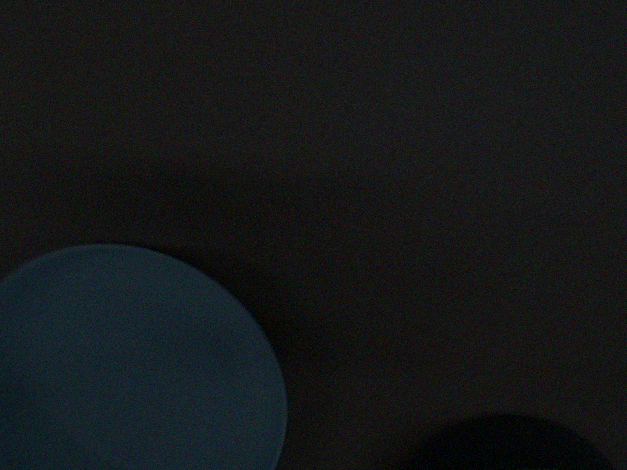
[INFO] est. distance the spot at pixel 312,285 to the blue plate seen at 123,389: 14.1 centimetres
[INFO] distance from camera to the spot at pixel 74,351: 36.4 centimetres
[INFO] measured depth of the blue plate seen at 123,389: 36.7 centimetres
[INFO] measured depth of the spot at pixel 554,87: 32.2 centimetres
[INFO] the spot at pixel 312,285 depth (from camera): 34.9 centimetres
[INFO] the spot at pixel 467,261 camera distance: 34.0 centimetres
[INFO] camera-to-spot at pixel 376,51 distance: 32.7 centimetres
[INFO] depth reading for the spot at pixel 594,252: 33.3 centimetres
